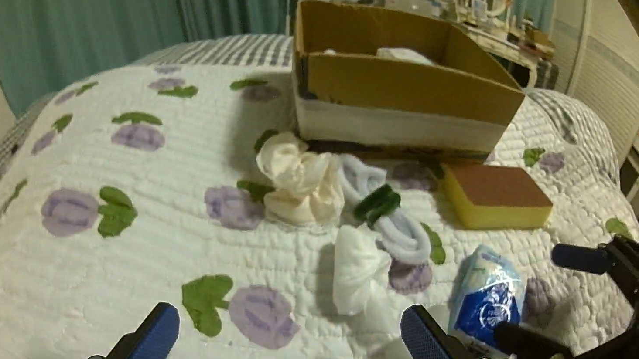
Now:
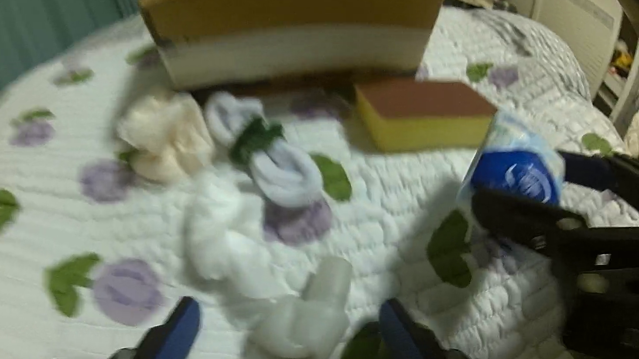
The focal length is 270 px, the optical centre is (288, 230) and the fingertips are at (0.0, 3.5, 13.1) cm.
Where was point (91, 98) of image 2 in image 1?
[200, 116]
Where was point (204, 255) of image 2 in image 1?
[349, 296]
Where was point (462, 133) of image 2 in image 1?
[522, 219]
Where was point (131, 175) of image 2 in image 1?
[259, 208]
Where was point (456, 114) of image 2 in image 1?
[522, 205]
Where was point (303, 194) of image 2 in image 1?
[418, 256]
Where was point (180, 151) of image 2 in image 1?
[315, 199]
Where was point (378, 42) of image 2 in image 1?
[469, 132]
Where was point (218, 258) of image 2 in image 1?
[360, 300]
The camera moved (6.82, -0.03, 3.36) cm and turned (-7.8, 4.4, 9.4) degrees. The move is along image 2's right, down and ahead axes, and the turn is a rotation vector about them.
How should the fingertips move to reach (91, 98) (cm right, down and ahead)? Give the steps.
Match in image 1: (200, 116)
Lens distortion: too large to triangulate
Estimated depth ≈ 19.3 cm
Right of the camera ≈ -19.8 cm
Down from the camera ≈ -13.3 cm
From the fingertips = (right, down, depth) - fingertips = (-19.8, -13.3, 19.3) - (0.0, 3.5, 13.1) = (-19.8, -16.8, 6.2) cm
Between the fingers? no
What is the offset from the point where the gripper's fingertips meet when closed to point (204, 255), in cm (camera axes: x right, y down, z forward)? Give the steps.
Match in image 1: (349, 296)
Lens distortion: small
With the camera's turn undone = (349, 296) rotated by (7.8, -4.4, -9.4) degrees = (333, 249)
Shift in x = 333 - 204 = 129 px
Pixels from centre = 333 - 288 = 45 px
Depth = (focal length * move right - pixels from centre * move ahead) / shift = (270 * 6.82 - 45 * 3.36) / 129 = (1841.4 - 151.2) / 129 = 1690.2 / 129 = 13.1 cm
Right of the camera ≈ -4.2 cm
Down from the camera ≈ 1.3 cm
From the fingertips = (right, down, depth) - fingertips = (-4.2, 1.3, 13.1) - (0.0, 3.5, 13.1) = (-4.2, -2.2, 0.0) cm
Between the fingers? no
